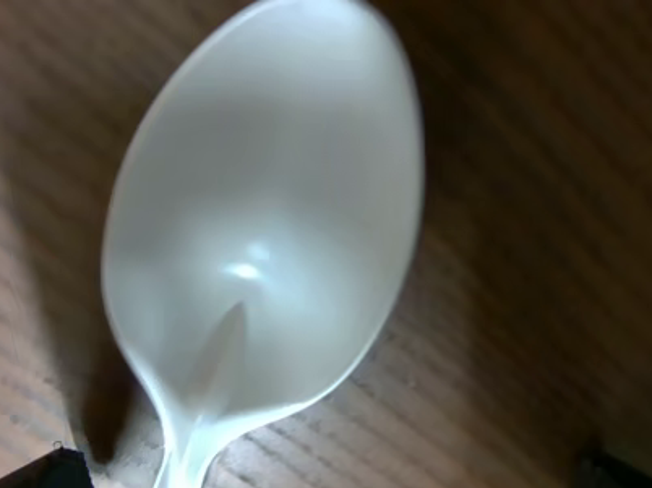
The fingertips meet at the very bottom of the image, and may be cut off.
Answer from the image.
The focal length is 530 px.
the loose white spoon at (265,244) left/right from fingers: 0.3 inches left
the loose white spoon at (265,244) range from camera: 2.8 inches
